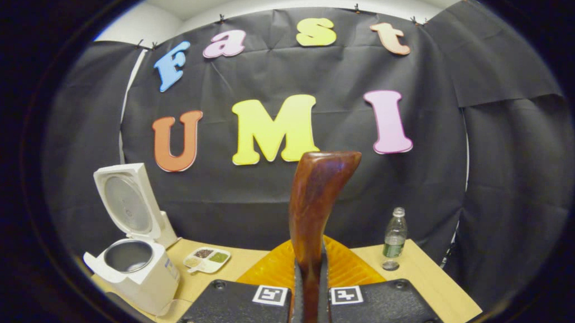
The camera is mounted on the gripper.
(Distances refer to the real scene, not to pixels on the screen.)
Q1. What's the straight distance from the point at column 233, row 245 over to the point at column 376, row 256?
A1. approx. 0.601 m

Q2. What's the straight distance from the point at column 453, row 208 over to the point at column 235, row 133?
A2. approx. 1.125 m

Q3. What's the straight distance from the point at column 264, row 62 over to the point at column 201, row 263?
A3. approx. 0.943 m

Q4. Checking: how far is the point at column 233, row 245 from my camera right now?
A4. approx. 0.711 m

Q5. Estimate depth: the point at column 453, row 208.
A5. approx. 0.578 m

